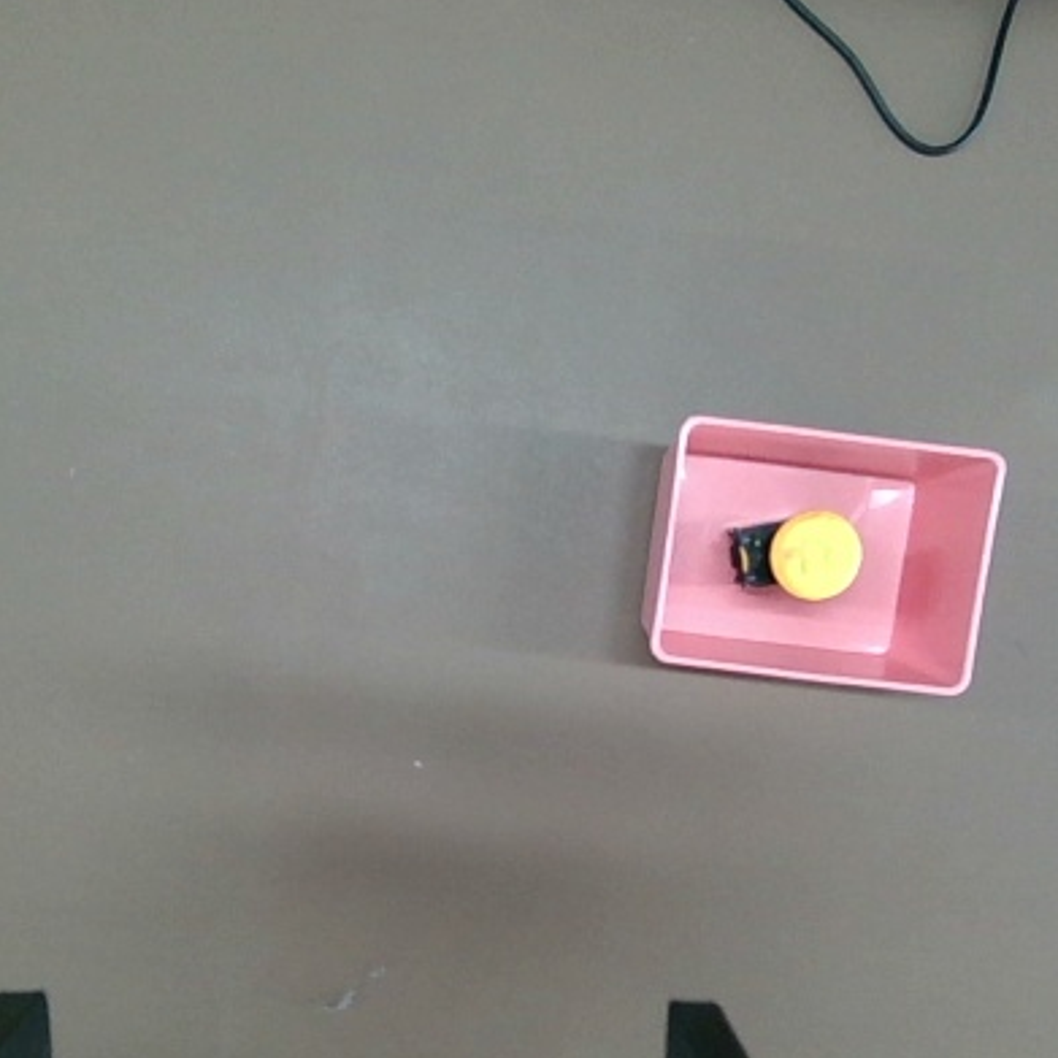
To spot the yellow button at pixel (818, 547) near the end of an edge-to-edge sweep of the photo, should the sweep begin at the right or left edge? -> left
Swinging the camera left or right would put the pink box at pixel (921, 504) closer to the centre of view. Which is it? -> right
